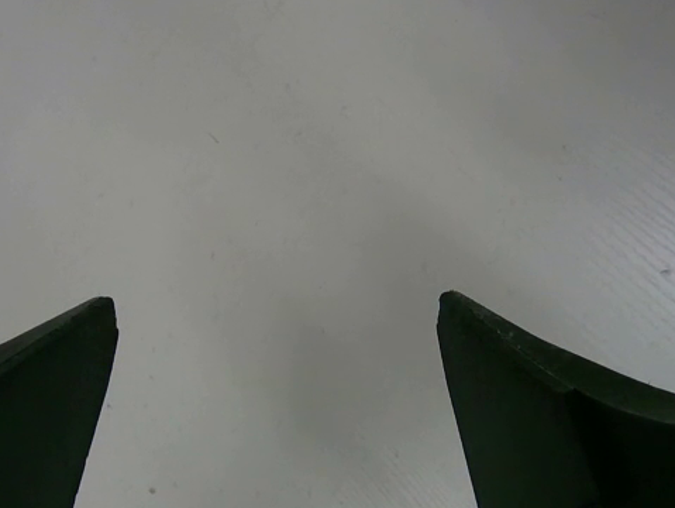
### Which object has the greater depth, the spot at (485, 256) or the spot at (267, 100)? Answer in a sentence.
The spot at (267, 100) is deeper.

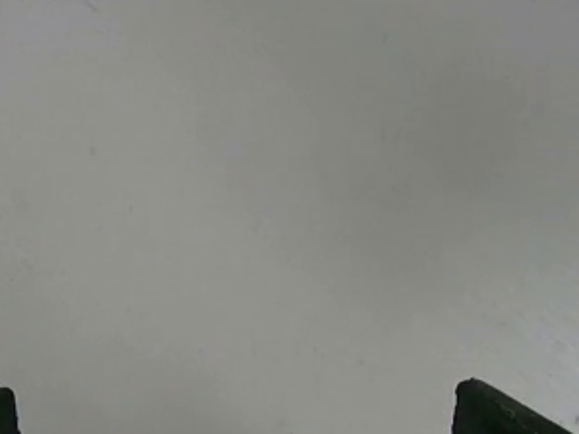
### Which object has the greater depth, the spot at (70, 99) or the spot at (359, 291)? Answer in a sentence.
The spot at (70, 99) is deeper.

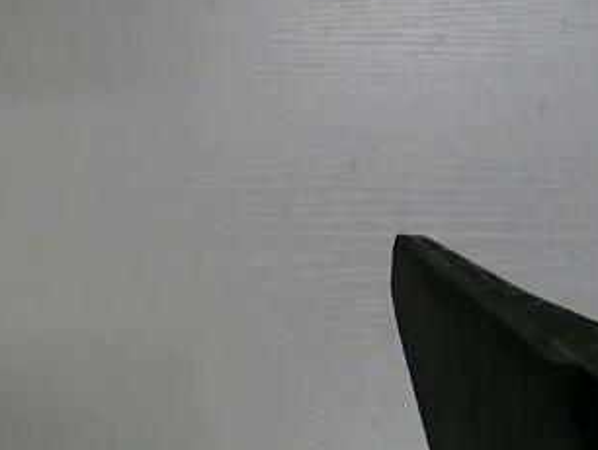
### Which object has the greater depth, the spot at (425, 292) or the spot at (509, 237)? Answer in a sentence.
The spot at (509, 237) is deeper.

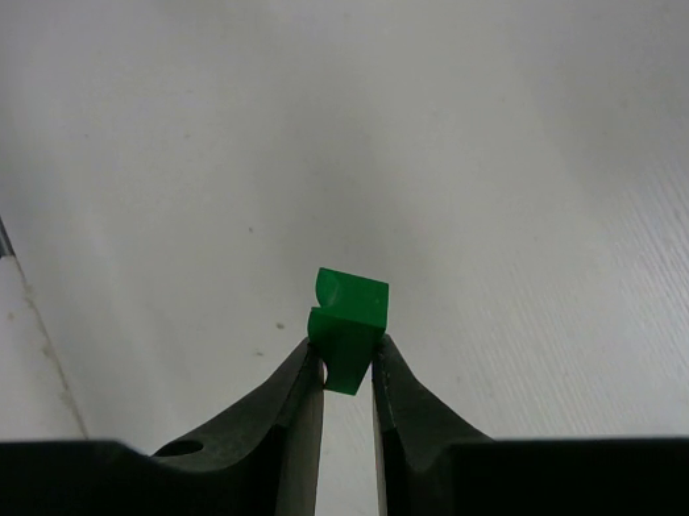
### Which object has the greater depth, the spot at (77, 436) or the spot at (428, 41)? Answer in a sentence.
The spot at (77, 436) is deeper.

